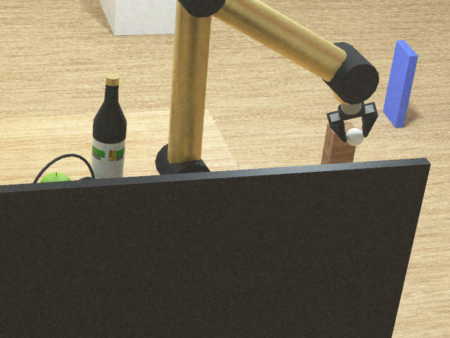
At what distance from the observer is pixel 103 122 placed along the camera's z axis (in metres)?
2.634

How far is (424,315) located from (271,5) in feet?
7.595

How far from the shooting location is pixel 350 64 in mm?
2510

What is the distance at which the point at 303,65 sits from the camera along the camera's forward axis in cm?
251.8

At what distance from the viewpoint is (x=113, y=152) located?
2.667 meters

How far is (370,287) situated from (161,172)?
758 mm

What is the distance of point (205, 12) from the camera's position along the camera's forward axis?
240.5cm

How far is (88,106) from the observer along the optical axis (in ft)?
15.197

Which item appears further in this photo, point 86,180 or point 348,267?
point 348,267

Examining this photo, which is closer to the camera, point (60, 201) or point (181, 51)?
point (60, 201)

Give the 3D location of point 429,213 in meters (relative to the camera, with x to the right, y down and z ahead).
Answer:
(0.728, 0.159, 4.225)

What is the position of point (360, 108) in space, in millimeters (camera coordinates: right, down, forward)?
(306, -137, 2677)

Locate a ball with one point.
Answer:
[354, 136]

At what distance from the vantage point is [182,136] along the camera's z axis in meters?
2.576

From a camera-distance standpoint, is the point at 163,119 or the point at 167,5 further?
the point at 167,5

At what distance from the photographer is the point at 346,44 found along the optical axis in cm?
257.9

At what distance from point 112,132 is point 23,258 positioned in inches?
33.80

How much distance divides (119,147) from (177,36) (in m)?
0.337
